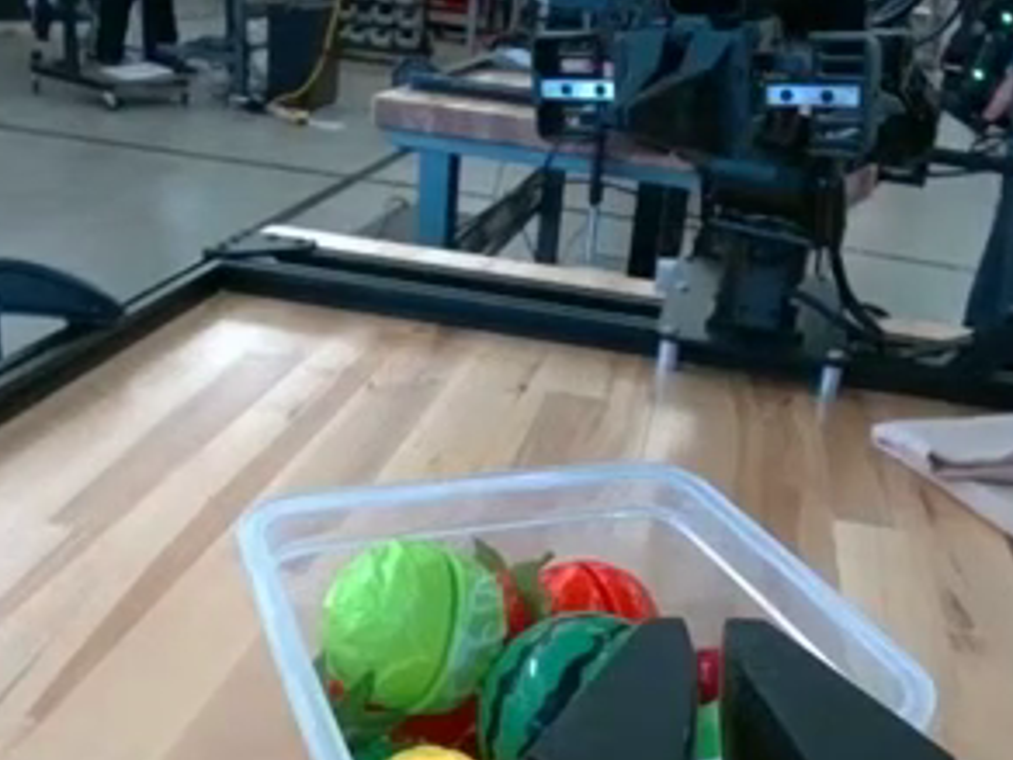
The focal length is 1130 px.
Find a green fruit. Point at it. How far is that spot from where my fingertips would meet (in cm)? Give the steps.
Where the fingertips would meet: pixel (727, 680), depth: about 11.0 cm
Green fruit: pixel (563, 647), depth: about 31.7 cm
Ahead = object depth - fingertip depth = 31.7 - 11.0 = 20.7 cm
Right of the fingertips: about -2.7 cm
Down from the fingertips: about 2.7 cm
Straight-line distance = sqrt(ahead^2 + right^2 + down^2) = sqrt(20.7^2 + (-2.7)^2 + 2.7^2) = 21.0 cm
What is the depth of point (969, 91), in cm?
59.1
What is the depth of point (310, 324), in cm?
73.5
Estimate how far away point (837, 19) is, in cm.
57.9
